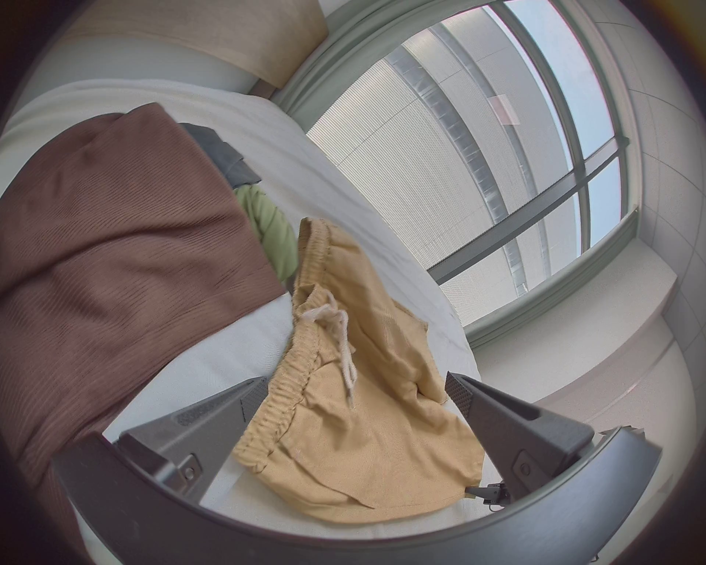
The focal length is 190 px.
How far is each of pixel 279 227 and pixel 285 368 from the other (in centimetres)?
15.1

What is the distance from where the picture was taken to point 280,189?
1.087 feet

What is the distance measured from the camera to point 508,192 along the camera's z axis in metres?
1.07

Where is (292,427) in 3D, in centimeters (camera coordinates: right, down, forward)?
(-4.7, 11.2, 12.1)

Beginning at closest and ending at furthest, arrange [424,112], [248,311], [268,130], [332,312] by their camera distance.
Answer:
[248,311] < [332,312] < [268,130] < [424,112]

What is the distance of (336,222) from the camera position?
443mm

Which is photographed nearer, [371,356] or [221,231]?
[221,231]

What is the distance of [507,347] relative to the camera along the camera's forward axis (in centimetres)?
154.7

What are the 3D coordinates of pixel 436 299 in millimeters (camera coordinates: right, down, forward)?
(462, 94, 1004)

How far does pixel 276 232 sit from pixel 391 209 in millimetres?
1146

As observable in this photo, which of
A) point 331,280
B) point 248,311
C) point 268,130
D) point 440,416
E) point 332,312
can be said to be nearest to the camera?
point 248,311

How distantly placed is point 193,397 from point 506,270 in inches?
75.73

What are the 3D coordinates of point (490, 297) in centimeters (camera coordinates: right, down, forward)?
(129.2, 14.3, 155.0)

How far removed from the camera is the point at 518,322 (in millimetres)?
1497

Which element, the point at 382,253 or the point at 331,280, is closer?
the point at 331,280

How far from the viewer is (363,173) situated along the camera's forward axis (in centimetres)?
106.0

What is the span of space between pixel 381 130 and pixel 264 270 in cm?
114.5

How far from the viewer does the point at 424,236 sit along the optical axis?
1.33 m

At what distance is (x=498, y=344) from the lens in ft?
5.34

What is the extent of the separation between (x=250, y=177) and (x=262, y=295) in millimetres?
158

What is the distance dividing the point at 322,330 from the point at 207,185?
179mm

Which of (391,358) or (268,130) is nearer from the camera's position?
(391,358)

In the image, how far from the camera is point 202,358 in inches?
3.71
